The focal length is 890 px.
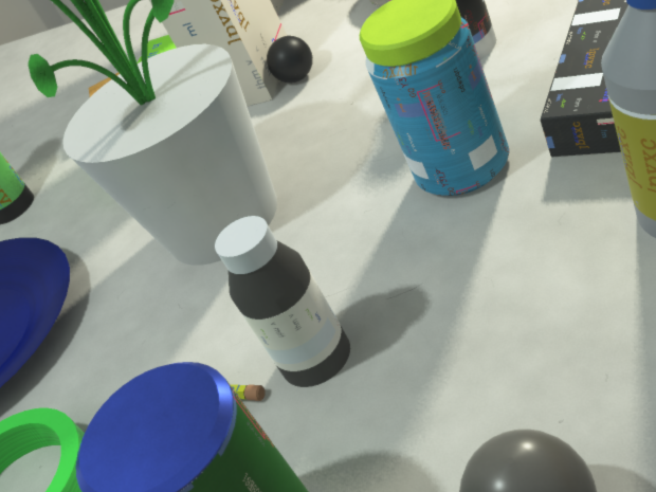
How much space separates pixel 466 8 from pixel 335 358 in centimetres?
30.2

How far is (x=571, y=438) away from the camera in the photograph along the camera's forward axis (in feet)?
1.379

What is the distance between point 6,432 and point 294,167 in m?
0.277

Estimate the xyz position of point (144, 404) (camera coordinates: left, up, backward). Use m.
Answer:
(0.079, -0.068, -0.385)

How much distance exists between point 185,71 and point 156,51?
0.881ft

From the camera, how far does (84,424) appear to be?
1.845 feet

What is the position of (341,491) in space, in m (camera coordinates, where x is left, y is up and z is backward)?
(-0.007, -0.123, -0.450)

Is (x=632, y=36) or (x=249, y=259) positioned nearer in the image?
(x=632, y=36)

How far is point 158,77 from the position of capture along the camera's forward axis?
61.5 cm

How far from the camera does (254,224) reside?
0.467 meters

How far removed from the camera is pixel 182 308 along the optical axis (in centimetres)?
60.9

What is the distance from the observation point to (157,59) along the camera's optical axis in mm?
638

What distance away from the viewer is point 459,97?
530 millimetres

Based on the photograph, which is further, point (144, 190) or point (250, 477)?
point (144, 190)

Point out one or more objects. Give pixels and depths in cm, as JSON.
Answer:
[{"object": "ball", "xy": [289, 59], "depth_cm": 74.9}, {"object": "jar", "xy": [435, 92], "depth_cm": 52.4}, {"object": "bottle", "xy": [281, 303], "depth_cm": 46.8}]

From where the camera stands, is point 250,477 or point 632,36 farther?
point 632,36

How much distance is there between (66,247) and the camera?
28.66 inches

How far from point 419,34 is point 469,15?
0.176m
